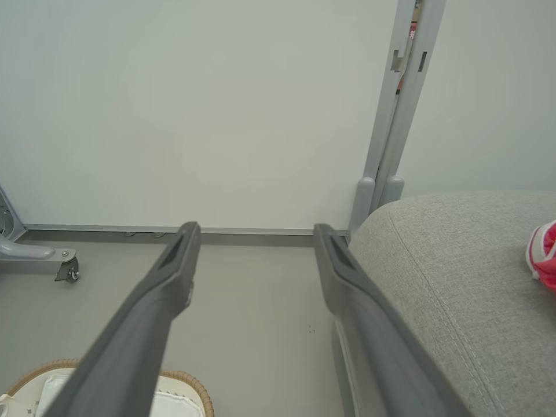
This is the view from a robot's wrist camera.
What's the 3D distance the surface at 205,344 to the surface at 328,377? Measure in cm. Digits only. 24.3
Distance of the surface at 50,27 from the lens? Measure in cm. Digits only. 48.1
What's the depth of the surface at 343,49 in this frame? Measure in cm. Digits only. 53.9
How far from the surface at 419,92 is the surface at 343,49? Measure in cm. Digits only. 17.7
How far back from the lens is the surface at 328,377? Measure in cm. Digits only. 53.1
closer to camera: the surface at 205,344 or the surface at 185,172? surface at 205,344
